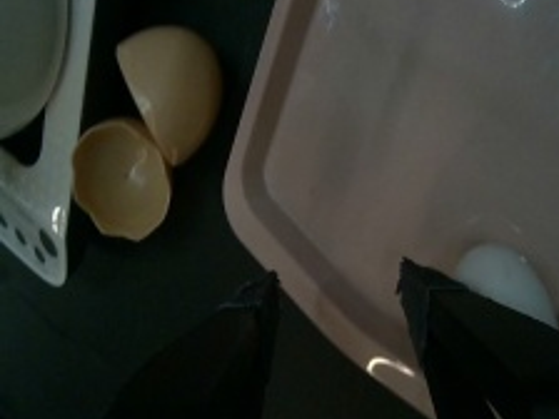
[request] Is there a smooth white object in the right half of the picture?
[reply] Yes, at the lower right.
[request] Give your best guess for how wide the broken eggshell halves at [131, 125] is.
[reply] roughly 1.7 inches
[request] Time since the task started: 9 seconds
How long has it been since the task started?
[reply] It has been 9 seconds since the task started.
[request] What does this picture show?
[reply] A dim view past dark gripper fingers of a pinkish tray holding a smooth white rounded object, with two broken eggshell pieces and some pale plastic-looking items on the dark surface beside it.
